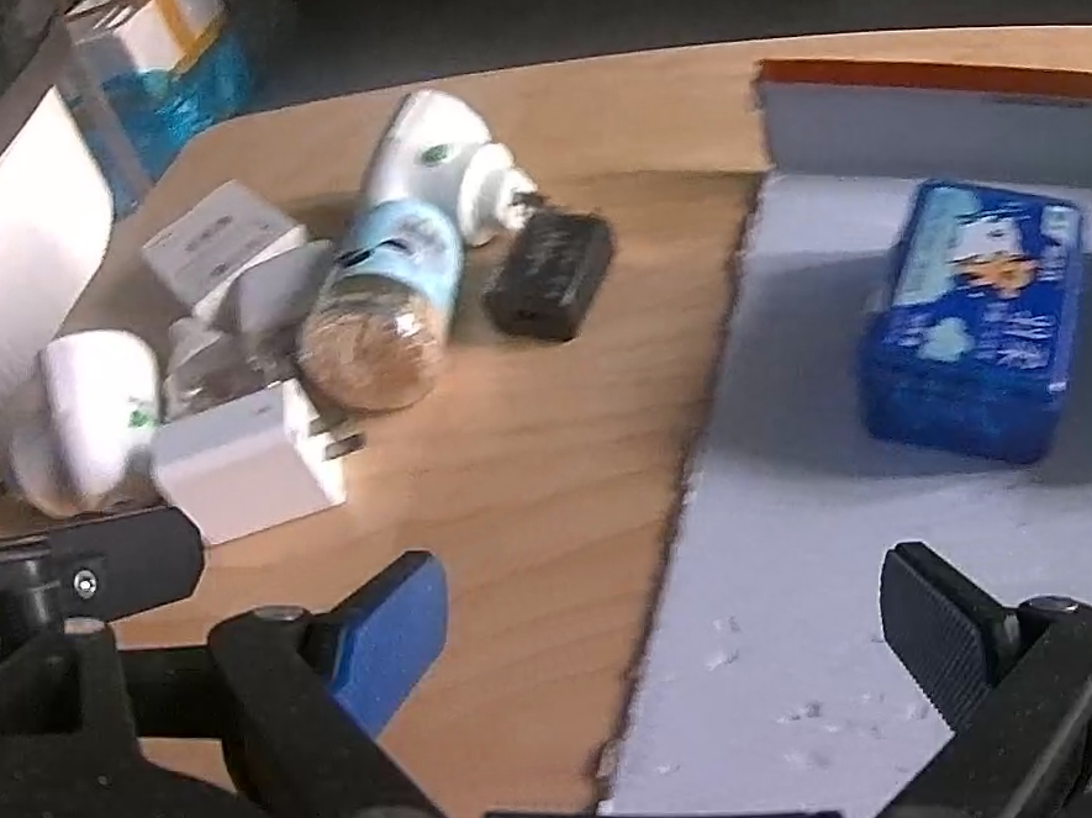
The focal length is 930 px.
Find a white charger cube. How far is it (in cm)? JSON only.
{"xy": [247, 460], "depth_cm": 23.6}
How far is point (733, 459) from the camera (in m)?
0.254
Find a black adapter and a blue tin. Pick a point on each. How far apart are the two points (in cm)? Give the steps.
Black adapter: at (553, 275), depth: about 29.7 cm
Blue tin: at (979, 325), depth: about 23.2 cm
Gap across the image: about 11.9 cm
Depth gap = 29.7 - 23.2 = 6.5 cm
Total distance = sqrt(gap across the image^2 + depth gap^2) = sqrt(11.9^2 + 6.5^2) = 13.6 cm
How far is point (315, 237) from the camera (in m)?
0.376
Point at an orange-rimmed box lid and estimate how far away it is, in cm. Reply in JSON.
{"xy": [780, 589], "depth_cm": 22.1}
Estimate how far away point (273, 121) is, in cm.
46.6
